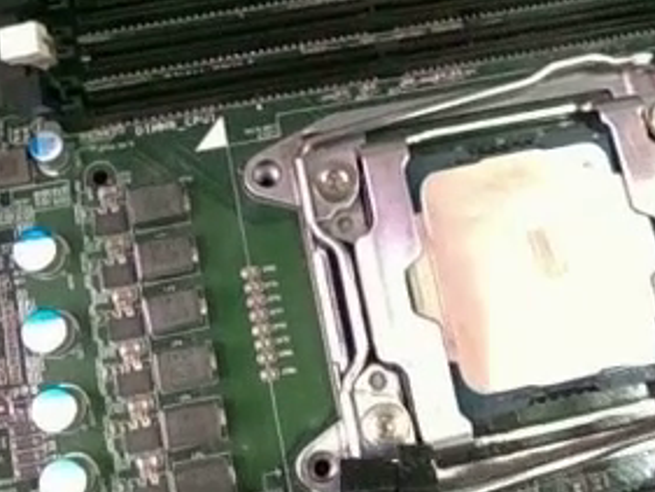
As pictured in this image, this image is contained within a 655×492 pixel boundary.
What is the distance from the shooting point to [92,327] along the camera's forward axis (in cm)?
17.8

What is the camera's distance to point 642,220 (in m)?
0.18

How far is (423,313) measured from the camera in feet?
0.57

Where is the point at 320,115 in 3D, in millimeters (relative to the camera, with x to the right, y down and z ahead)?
(-1, -27, 186)

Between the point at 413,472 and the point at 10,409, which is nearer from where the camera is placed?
the point at 413,472

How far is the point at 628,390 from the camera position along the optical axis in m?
0.18

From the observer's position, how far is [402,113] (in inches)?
7.24

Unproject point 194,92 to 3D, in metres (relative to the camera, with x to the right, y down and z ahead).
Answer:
(-0.026, -0.031, 0.183)

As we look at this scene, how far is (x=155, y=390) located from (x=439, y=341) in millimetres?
53

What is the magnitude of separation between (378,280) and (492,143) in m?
0.04

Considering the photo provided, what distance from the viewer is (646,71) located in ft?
0.62

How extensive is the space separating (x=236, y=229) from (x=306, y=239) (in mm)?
14

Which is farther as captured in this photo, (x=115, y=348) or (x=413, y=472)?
(x=115, y=348)

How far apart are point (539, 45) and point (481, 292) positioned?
0.06 meters

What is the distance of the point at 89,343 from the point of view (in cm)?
17.7

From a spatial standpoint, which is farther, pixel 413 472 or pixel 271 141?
pixel 271 141

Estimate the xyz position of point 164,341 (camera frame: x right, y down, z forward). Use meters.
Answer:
(-0.030, 0.017, 0.176)

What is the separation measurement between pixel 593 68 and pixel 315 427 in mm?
91

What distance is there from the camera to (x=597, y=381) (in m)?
0.18

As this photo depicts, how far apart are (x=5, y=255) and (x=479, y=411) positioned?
3.69 inches

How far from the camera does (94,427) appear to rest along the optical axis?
0.573ft
